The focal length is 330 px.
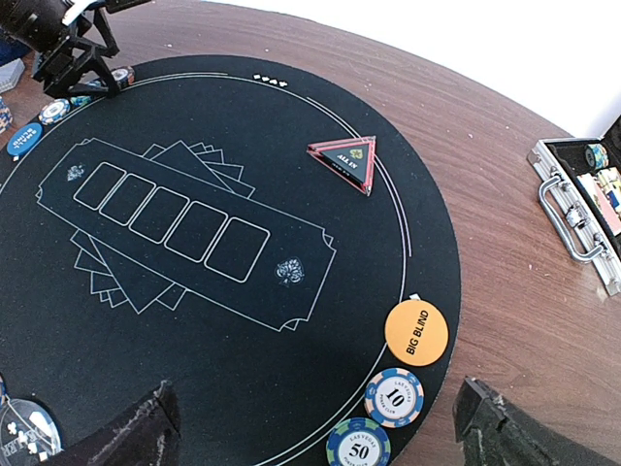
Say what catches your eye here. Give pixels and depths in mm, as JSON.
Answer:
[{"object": "orange disc", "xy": [417, 332], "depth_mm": 216}, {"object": "red triangle marker", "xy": [346, 160], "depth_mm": 285}]

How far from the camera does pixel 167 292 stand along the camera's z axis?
20.8 cm

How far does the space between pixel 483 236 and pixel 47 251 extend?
37.9cm

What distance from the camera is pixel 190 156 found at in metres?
0.27

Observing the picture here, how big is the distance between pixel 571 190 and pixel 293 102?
0.33m

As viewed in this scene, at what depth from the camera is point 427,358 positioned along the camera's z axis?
0.21 metres

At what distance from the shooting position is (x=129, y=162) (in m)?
0.26

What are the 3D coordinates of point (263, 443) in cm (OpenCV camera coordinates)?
(-3.1, 12.8, 16.9)

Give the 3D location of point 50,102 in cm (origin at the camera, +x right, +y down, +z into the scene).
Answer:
(-32.7, -15.8, 29.5)

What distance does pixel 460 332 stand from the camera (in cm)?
22.6

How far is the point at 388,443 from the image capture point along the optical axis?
172mm

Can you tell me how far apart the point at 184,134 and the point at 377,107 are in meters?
0.21

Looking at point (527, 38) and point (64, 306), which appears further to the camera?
point (527, 38)

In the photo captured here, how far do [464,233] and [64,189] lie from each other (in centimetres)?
36.3

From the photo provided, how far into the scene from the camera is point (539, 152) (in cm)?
33.1

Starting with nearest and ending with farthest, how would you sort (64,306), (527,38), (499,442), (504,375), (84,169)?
(499,442) → (64,306) → (504,375) → (84,169) → (527,38)

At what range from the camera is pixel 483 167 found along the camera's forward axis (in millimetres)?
327

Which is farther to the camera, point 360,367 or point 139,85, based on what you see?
point 139,85
